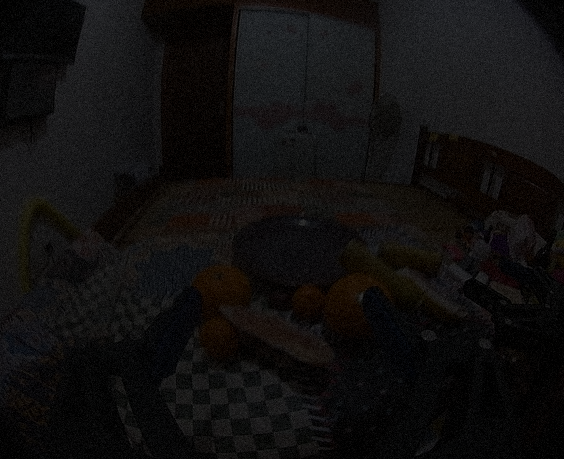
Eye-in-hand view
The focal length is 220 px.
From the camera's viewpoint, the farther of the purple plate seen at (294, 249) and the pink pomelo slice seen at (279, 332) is the purple plate.
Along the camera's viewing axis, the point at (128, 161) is 1.70 metres out.
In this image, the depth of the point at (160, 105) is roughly 2.13 metres.
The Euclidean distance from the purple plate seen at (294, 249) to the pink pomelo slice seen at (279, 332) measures 0.17 metres.
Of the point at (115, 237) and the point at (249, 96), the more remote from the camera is the point at (249, 96).
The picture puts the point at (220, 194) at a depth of 1.11 metres.
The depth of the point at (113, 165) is 1.44 metres.
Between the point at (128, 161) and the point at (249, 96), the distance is 1.33 metres.
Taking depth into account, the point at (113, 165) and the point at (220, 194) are 1.22 metres apart.
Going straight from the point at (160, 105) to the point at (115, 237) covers 2.32 metres.
